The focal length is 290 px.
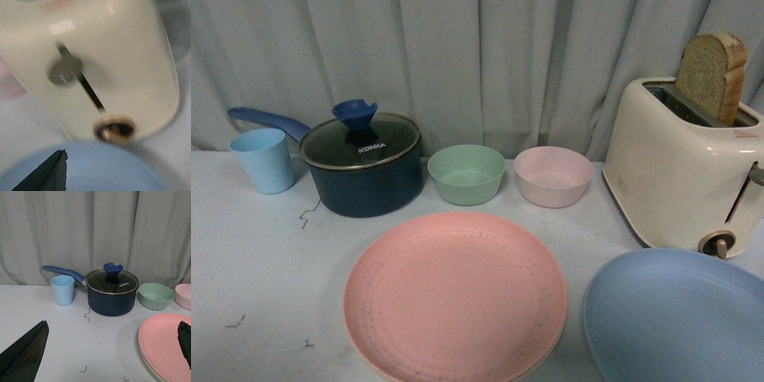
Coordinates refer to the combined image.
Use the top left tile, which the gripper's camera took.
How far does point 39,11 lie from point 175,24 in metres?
0.237

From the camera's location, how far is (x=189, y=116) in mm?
296

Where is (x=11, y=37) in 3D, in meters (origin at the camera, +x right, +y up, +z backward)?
(-0.057, 0.040, -0.214)

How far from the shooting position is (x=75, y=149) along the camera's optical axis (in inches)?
11.56

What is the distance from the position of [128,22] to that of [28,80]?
91 millimetres

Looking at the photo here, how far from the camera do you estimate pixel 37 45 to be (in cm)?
20.6

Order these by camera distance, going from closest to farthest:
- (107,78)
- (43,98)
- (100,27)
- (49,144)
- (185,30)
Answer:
(100,27) → (107,78) → (43,98) → (49,144) → (185,30)

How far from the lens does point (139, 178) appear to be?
26.0cm

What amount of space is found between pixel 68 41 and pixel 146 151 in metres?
0.147

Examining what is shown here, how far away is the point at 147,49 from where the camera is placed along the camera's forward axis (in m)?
0.219

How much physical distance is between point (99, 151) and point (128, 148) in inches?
1.32

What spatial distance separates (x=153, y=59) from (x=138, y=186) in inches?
4.57

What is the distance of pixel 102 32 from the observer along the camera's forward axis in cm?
19.6

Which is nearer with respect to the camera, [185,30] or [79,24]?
[79,24]

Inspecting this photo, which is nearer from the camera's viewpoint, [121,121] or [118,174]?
[121,121]

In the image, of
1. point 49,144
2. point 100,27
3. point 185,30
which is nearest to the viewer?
point 100,27

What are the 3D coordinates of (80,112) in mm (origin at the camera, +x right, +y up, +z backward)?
(-11, -15, -255)

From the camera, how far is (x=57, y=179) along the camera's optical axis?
10.1cm

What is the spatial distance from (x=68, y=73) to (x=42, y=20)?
0.043 m

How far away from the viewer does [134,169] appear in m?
0.263

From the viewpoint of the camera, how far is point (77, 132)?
28.5 cm

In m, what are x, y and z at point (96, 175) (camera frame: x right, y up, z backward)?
(0.002, -0.078, -0.290)

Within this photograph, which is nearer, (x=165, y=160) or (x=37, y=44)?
(x=37, y=44)
